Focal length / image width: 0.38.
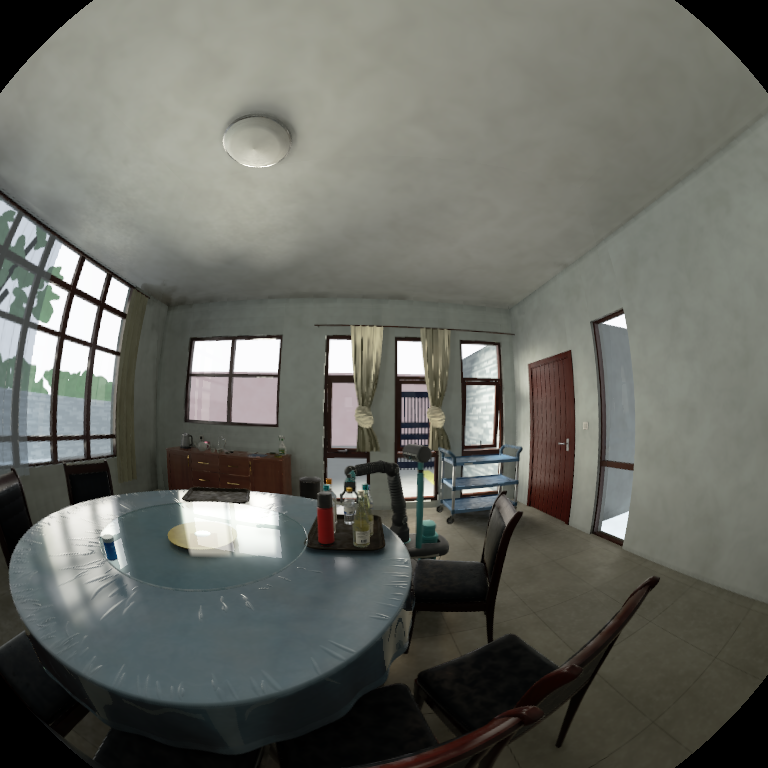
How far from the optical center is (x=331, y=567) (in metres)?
1.01

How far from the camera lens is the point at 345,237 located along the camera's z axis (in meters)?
2.72

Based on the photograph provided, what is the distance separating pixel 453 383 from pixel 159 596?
423.2cm

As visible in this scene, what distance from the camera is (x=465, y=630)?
4.309 feet

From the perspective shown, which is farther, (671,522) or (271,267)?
(271,267)

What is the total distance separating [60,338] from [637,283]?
6098 millimetres

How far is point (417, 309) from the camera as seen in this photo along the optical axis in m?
4.41

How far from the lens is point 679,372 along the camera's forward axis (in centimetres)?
148.5

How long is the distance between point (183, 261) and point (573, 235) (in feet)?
14.72

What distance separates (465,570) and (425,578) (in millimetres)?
250

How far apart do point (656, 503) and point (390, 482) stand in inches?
94.38

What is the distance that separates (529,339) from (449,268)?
66.97 inches

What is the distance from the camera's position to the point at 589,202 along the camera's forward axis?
1.76 meters

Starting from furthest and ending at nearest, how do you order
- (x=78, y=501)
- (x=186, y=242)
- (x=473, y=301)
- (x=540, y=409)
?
(x=473, y=301) > (x=540, y=409) > (x=186, y=242) > (x=78, y=501)

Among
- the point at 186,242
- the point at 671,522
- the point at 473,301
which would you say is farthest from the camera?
the point at 473,301

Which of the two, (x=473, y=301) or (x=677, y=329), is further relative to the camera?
(x=473, y=301)

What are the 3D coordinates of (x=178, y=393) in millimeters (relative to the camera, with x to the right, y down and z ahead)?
(-3353, 155, 3917)

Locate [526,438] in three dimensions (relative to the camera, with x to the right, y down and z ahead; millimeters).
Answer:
(2172, 831, 4010)

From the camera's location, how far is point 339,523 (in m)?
1.53

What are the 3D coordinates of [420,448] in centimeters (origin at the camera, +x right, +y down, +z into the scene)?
(23.9, 42.3, 186.1)

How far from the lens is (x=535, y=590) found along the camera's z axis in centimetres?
162.6

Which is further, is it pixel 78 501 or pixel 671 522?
pixel 671 522

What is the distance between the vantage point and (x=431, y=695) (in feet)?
1.79
